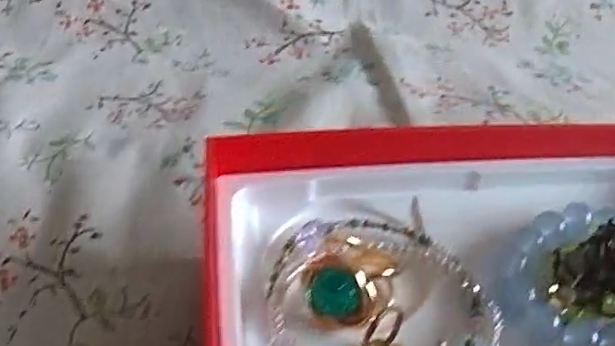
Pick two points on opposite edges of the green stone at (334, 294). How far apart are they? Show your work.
Actual size ~ 1.6 cm
Edges: (306, 294), (363, 294)
Size in the image = 363 - 306 = 57 px
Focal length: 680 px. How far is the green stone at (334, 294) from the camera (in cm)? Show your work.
Distance from the camera = focal length * actual size / size in the image = 680 * 1.6 / 57 = 19.1 cm
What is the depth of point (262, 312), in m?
0.183
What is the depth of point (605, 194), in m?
0.230
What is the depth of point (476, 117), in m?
0.315
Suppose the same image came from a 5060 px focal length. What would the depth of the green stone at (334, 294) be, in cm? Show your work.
Distance from the camera = focal length * actual size / size in the image = 5060 * 1.6 / 57 = 142.0 cm
